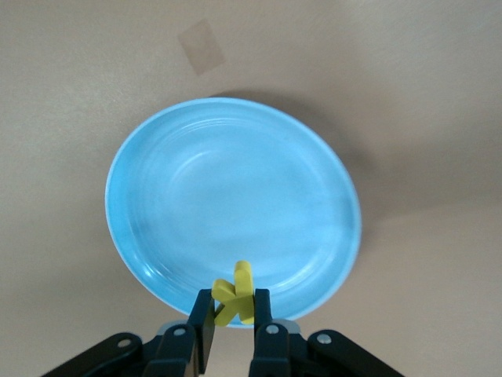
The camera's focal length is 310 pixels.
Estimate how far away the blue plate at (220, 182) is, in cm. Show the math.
Actual size ~ 19.1 cm
Edges: (106, 201), (359, 213)
Apparent size = sqrt((359 - 106)**2 + (213 - 201)**2) = 253 px
Depth = focal length * actual size / apparent size = 310 * 19.1 / 253 = 23.4 cm
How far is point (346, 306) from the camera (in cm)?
27.5
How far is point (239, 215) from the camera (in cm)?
24.9
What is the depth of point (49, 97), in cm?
23.7
